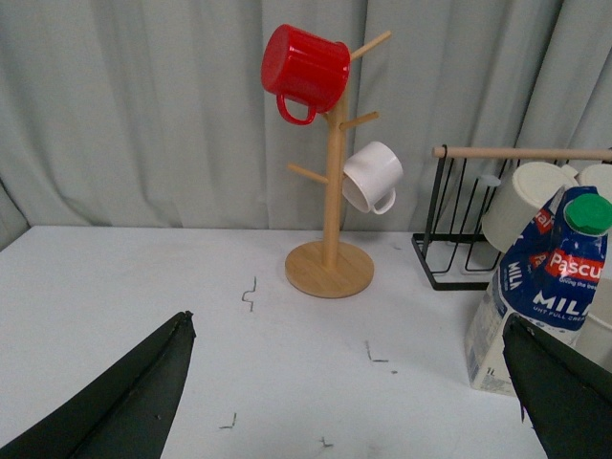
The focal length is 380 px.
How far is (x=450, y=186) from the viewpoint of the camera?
0.566m

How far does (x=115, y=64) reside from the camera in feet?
1.566

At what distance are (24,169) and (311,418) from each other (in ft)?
1.801

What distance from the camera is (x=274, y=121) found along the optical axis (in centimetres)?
51.3

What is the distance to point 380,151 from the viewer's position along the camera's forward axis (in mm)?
483

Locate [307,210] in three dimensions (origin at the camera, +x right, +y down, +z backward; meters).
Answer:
(0.002, -0.039, -0.612)

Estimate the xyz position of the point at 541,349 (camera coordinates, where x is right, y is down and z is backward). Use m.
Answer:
(0.052, 0.025, -0.084)

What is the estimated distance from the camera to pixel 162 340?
84mm

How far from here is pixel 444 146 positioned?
483mm

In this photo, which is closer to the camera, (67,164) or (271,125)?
(271,125)

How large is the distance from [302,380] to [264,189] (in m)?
0.301

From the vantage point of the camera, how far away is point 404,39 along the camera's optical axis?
45.5 cm

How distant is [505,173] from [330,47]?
339mm

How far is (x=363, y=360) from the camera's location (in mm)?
412

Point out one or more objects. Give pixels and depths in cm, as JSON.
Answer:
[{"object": "milk", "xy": [545, 297], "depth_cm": 29.2}]

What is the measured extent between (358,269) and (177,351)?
1.502 feet

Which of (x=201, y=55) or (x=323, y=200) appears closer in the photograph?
(x=201, y=55)

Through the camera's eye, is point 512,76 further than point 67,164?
No
